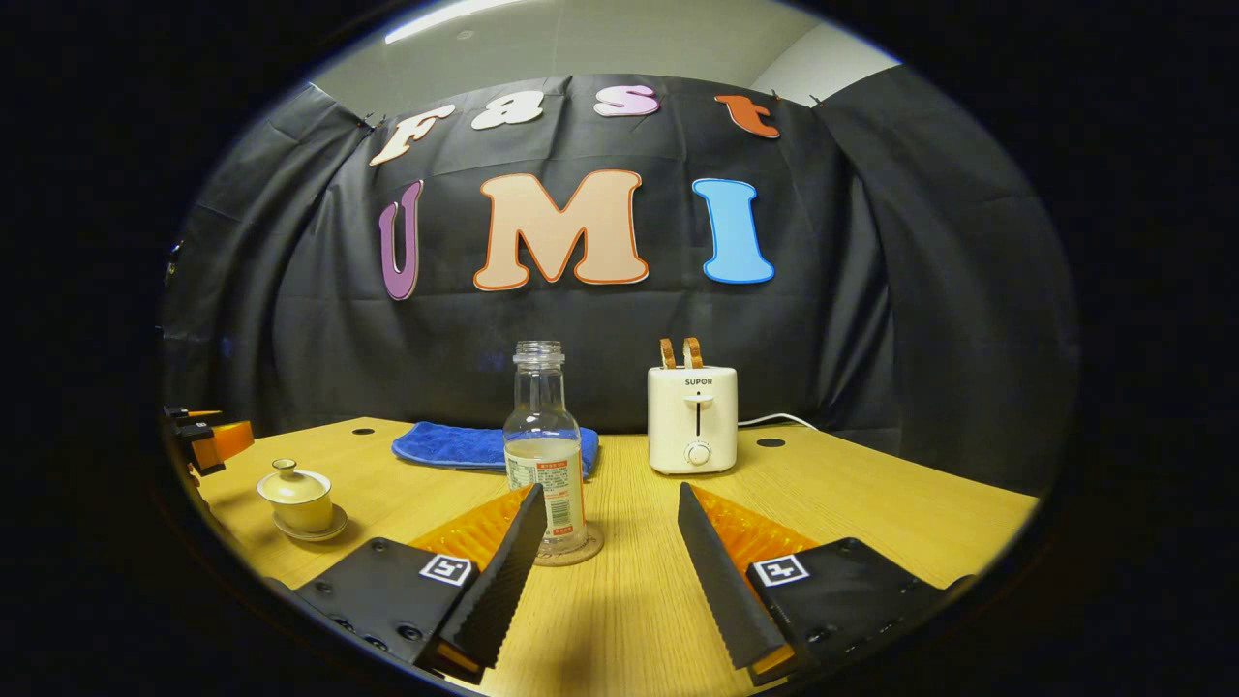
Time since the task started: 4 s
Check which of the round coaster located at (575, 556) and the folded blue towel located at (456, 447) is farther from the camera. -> Of the round coaster located at (575, 556) and the folded blue towel located at (456, 447), the one sitting further away is the folded blue towel.
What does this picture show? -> A fisheye view of an open gripper over a wooden table holding kitchen items and a cloth, with colourful letters on a black curtain behind.
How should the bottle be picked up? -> Gently and upright, as it's open.
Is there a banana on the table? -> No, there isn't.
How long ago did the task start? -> 4 s
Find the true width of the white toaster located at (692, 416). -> The white toaster located at (692, 416) is approximately 11.6cm in width.
